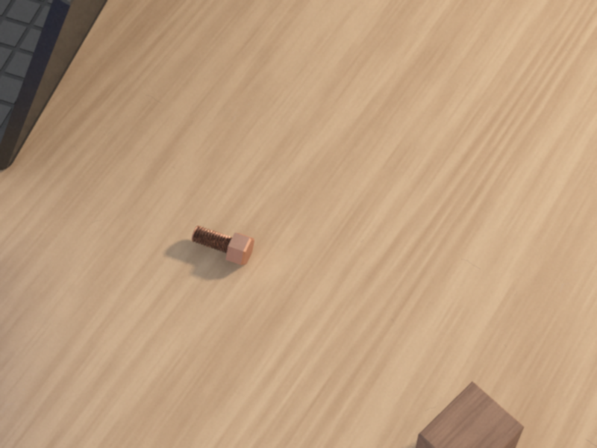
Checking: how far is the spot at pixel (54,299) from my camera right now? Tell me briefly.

Roughly 25.7 in.

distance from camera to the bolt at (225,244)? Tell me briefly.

I'd estimate 25.8 in.

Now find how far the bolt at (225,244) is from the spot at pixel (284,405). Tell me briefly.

~3.8 in

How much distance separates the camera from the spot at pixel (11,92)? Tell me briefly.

Close to 27.8 in.

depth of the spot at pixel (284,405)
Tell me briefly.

It's about 24.4 in away.

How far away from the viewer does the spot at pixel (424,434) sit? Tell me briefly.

Around 21.9 in.

